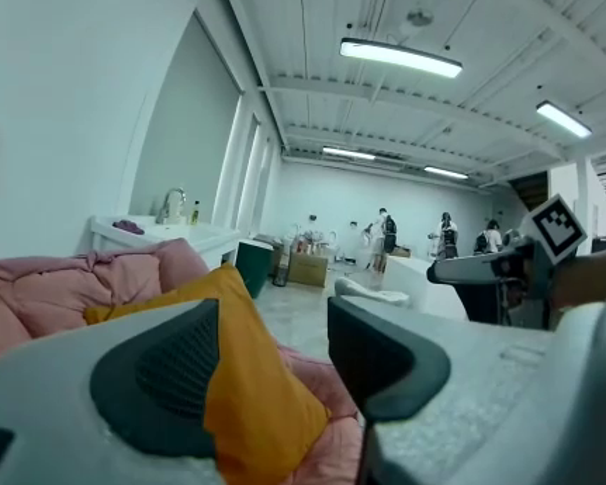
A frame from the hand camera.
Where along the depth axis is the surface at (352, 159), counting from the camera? Approx. 448.2 cm.
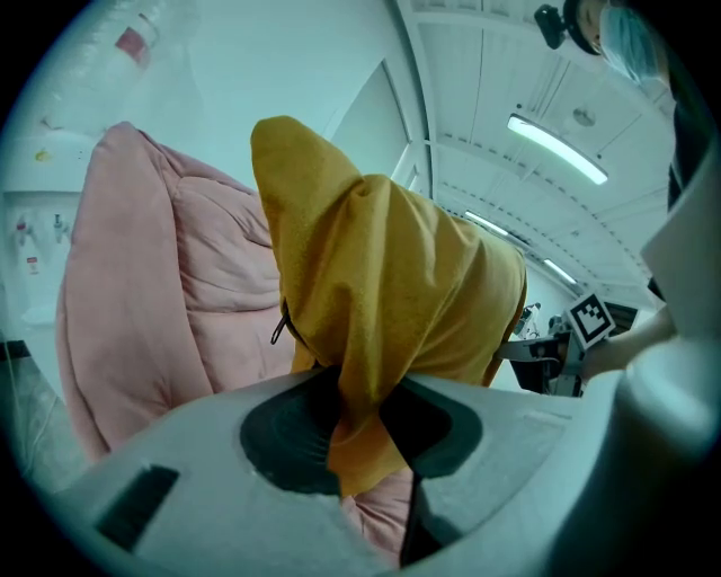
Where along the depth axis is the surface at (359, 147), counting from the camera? Approx. 143.0 cm.
